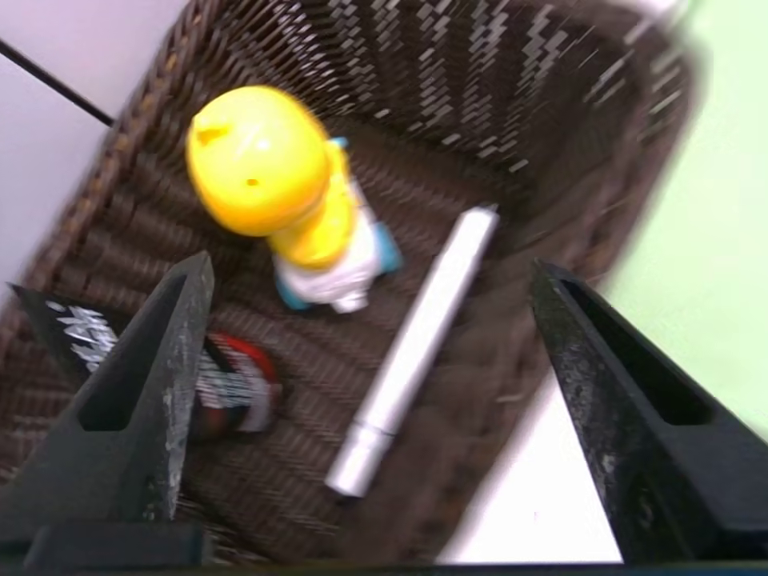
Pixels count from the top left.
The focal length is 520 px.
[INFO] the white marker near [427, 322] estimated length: 16.3 centimeters
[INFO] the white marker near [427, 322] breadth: 2.2 centimeters
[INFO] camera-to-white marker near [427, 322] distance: 26.1 centimeters
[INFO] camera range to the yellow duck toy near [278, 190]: 17.6 centimeters
